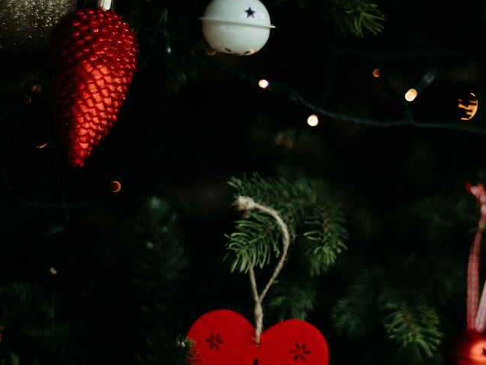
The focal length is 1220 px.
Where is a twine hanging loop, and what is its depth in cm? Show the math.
Pixel: (259, 297)
Opposite edges: (259, 343), (260, 203)
Size in pixels = sqrt((260 - 259)^2 + (343 - 203)^2) = 140 px
Physical size ≈ 7.6 cm
Distance from the camera = focal length * physical size / size in pixels = 1220 * 7.6 / 140 = 66.2 cm
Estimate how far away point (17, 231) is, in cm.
75.7
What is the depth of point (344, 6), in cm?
67.9
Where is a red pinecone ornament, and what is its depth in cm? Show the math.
Pixel: (89, 76)
Opposite edges: (77, 166), (99, 9)
Size in pixels = sqrt((99 - 77)^2 + (166 - 9)^2) = 159 px
Physical size ≈ 8.1 cm
Distance from the camera = focal length * physical size / size in pixels = 1220 * 8.1 / 159 = 62.2 cm
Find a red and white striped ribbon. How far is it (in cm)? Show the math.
Pixel: (474, 268)
Opposite edges: (481, 183), (481, 333)
Size in pixels = 333 - 183 = 150 px
Physical size ≈ 8.5 cm
Distance from the camera = focal length * physical size / size in pixels = 1220 * 8.5 / 150 = 69.1 cm
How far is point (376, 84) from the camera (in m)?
0.828
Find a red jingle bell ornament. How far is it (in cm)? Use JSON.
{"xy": [474, 338], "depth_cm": 67.9}
